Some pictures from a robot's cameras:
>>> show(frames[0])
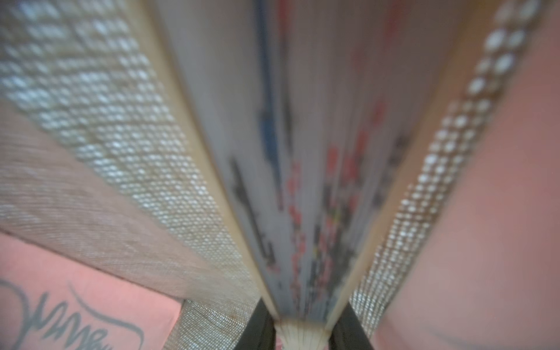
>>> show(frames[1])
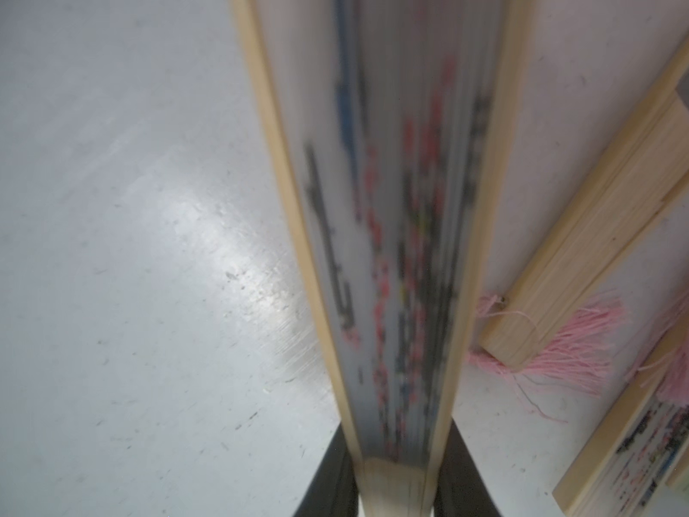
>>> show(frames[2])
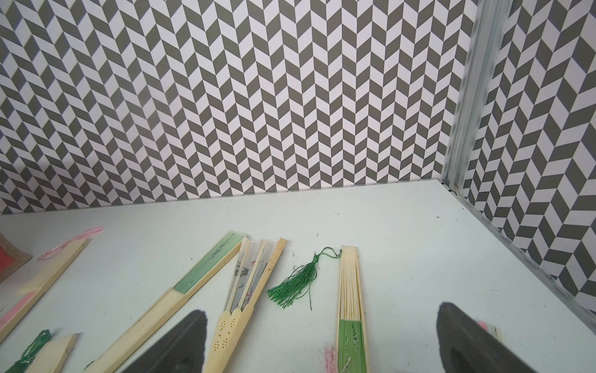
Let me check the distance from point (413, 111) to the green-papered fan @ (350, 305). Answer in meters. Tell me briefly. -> approx 0.360 meters
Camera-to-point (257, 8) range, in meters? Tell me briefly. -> Maybe 0.358 meters.
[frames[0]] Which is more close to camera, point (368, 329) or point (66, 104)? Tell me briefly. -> Closer: point (66, 104)
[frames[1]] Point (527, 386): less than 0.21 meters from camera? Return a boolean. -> true
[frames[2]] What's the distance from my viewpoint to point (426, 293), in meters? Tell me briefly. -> Estimated at 0.274 meters.
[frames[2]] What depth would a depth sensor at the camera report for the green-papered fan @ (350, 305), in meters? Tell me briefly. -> I'd say 0.261 meters.
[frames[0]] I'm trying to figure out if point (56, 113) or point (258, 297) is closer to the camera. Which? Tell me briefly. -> The nearer one is point (56, 113).
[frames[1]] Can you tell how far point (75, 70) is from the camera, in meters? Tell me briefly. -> 0.085 meters, roughly.
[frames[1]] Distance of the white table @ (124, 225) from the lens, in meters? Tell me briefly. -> Close to 0.095 meters.
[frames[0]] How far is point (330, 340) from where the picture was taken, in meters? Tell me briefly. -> Maybe 0.075 meters.
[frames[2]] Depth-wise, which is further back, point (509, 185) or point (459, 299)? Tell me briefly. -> Point (509, 185), I'd say.
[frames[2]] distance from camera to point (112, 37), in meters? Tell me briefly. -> Roughly 0.365 meters from the viewpoint.
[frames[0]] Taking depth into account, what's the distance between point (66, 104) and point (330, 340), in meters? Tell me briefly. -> Around 0.112 meters, point to point.
